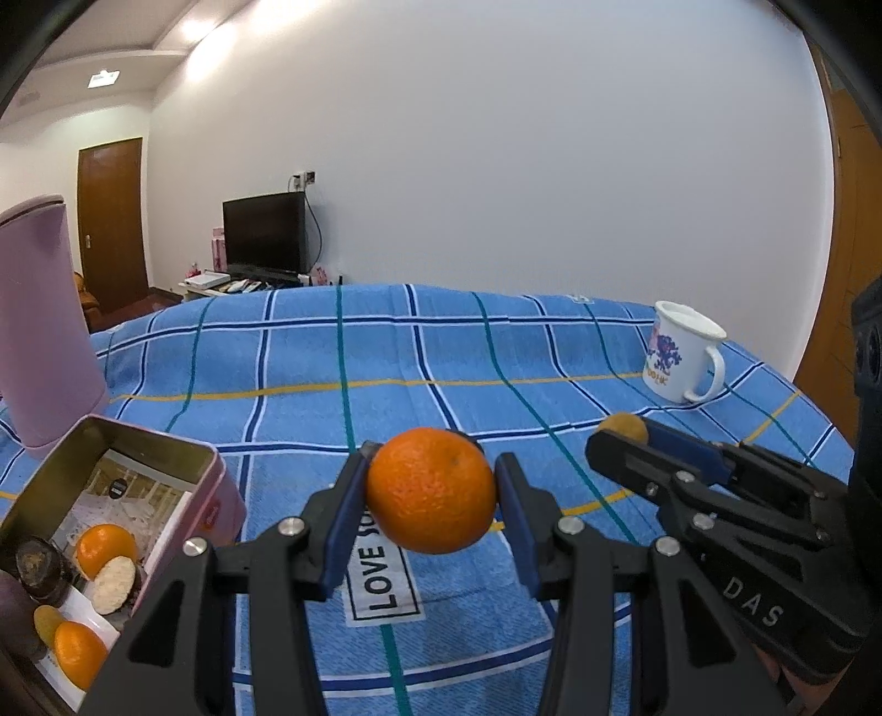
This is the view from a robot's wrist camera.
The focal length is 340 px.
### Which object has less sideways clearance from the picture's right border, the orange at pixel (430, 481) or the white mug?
the white mug

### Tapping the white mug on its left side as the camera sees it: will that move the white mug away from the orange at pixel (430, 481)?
yes

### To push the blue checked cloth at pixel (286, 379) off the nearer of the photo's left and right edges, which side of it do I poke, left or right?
right

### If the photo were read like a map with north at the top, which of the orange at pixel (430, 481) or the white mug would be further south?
the orange

